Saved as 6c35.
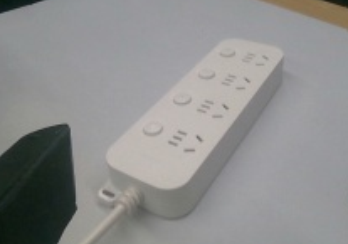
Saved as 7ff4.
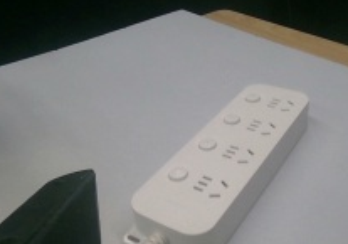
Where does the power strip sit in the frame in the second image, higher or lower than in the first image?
lower

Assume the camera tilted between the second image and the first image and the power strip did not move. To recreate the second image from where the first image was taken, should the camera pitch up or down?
up

